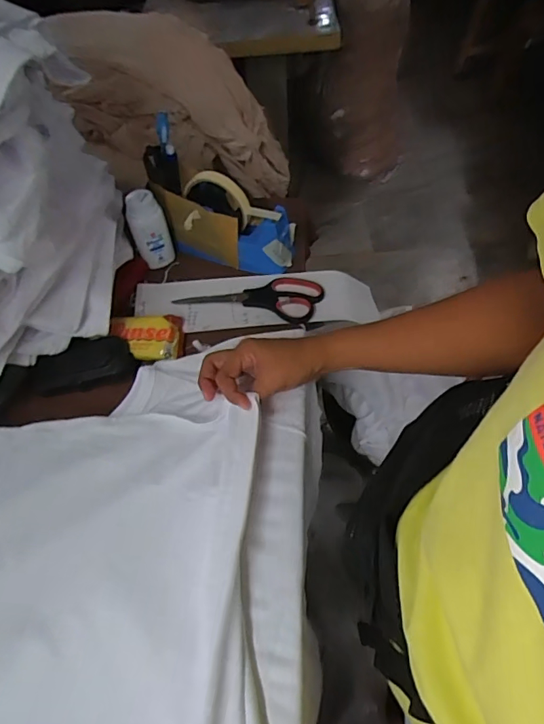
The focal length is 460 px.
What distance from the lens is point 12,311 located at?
17.10 inches

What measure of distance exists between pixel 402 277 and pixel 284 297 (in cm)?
121.9

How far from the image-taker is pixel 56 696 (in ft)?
1.201

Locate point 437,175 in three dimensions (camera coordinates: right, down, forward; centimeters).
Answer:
(69.0, -77.8, 192.2)

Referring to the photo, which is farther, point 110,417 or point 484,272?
point 484,272

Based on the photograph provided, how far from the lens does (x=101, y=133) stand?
63.5 cm

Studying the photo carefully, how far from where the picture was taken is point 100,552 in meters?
0.414

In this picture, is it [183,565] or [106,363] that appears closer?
[183,565]

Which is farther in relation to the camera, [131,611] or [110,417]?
[110,417]

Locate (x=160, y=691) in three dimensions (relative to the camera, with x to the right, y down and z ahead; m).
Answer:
(-0.088, 0.262, 0.366)

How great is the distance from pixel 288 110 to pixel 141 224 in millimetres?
1255

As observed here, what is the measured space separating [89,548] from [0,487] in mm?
100

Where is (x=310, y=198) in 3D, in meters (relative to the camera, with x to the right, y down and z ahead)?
(0.152, -0.651, 1.826)

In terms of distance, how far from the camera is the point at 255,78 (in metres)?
1.428

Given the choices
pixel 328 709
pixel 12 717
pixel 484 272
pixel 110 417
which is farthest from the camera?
pixel 484 272

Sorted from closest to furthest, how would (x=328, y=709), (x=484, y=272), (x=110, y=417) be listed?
(x=110, y=417) → (x=328, y=709) → (x=484, y=272)

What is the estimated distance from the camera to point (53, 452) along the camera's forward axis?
0.450 m

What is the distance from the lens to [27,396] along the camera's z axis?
507 millimetres

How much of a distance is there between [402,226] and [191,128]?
4.325 ft

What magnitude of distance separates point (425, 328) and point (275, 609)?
0.277 m

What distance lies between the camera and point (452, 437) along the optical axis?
0.360m

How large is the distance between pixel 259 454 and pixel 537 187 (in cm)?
170.6

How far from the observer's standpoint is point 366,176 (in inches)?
73.73
